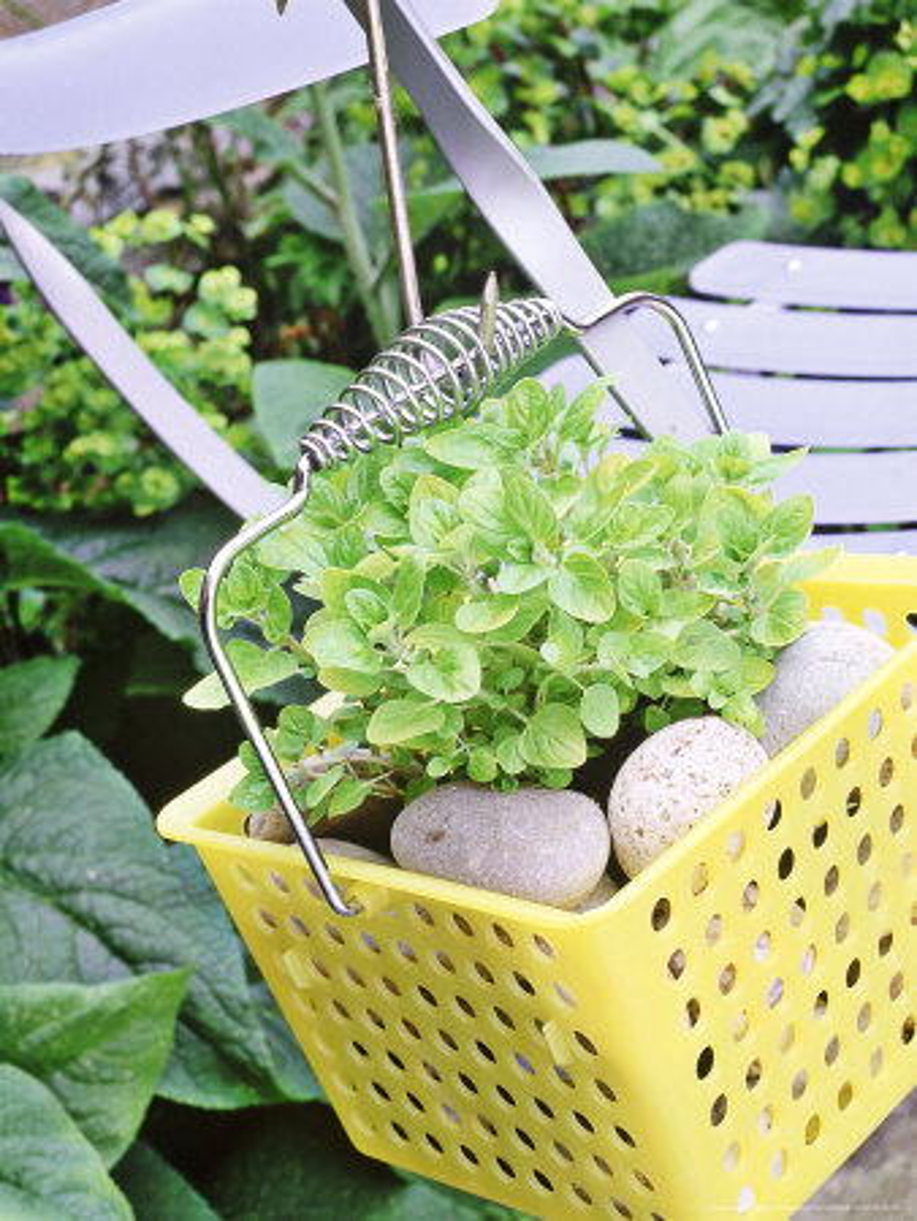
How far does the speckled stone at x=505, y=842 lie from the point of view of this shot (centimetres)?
~83.5 cm

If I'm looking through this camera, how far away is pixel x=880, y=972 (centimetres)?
~90.9 cm

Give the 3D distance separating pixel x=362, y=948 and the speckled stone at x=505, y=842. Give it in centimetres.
~7.2 cm

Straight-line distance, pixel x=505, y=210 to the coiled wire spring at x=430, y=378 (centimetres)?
~15.2 cm

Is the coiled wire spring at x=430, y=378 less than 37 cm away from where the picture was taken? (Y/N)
N

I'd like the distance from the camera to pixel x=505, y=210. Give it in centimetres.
~96.6 cm

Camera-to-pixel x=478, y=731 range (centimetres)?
~88.0 cm

